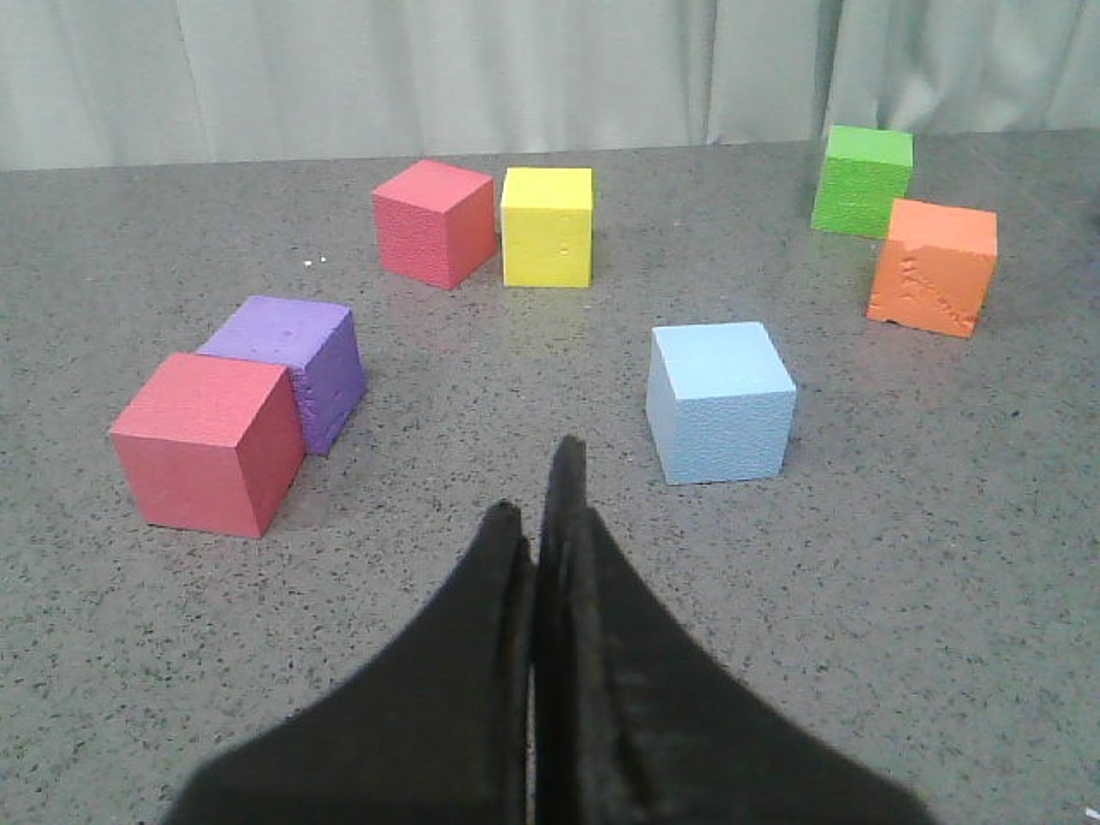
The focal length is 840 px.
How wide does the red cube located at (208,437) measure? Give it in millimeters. About 93 mm.
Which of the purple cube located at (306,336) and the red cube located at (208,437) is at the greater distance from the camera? It would be the purple cube.
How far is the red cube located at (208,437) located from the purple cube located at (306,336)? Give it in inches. They're about 3.3 in apart.
